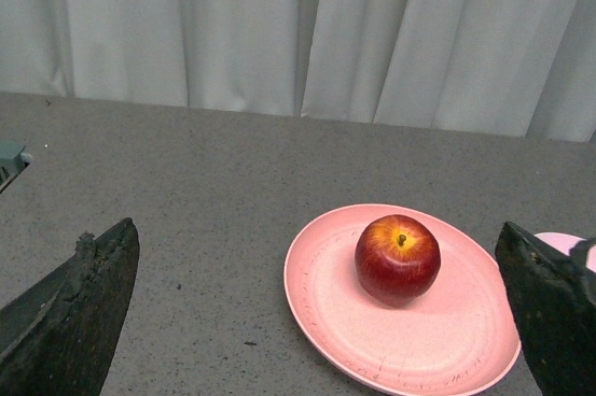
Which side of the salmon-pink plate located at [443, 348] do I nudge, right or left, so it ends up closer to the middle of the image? right
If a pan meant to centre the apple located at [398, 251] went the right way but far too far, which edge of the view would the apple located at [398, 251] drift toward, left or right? left
